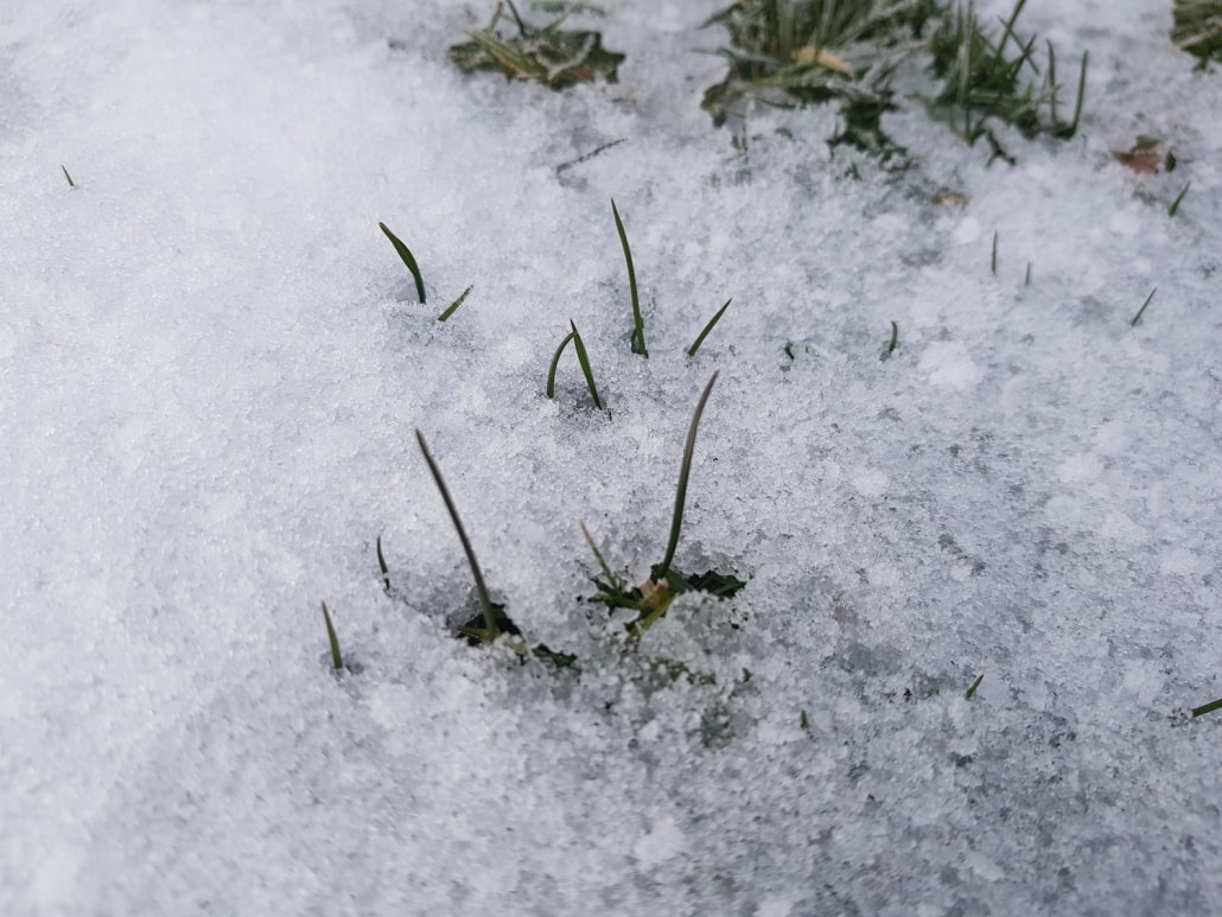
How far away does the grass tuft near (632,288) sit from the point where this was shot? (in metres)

0.278

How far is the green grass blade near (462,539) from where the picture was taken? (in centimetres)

22.6

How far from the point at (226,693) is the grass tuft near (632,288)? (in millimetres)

135

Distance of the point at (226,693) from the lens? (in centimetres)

24.1

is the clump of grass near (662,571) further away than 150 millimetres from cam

Yes.

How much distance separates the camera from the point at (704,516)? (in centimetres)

27.0

